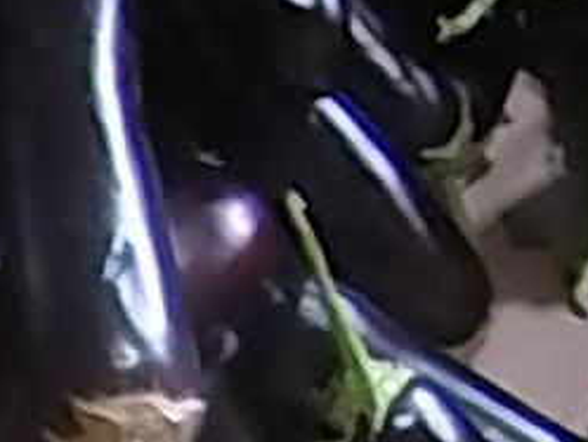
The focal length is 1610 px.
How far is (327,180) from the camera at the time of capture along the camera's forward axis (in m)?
0.727

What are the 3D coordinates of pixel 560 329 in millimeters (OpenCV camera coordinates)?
(132, 54, 799)

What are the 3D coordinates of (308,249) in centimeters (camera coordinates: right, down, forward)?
(0.6, 1.2, 65.5)

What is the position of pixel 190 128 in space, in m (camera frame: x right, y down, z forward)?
(-0.047, -0.041, 0.724)

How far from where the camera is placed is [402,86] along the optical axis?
76.0cm

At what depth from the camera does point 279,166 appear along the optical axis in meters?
0.725

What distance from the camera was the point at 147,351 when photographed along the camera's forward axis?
1.904 ft

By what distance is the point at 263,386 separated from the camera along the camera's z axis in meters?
0.723

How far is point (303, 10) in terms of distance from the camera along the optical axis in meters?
0.670

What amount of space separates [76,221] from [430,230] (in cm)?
20.7

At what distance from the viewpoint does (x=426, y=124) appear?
76.2 centimetres

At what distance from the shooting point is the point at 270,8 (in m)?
0.675

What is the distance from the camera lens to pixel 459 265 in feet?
2.473
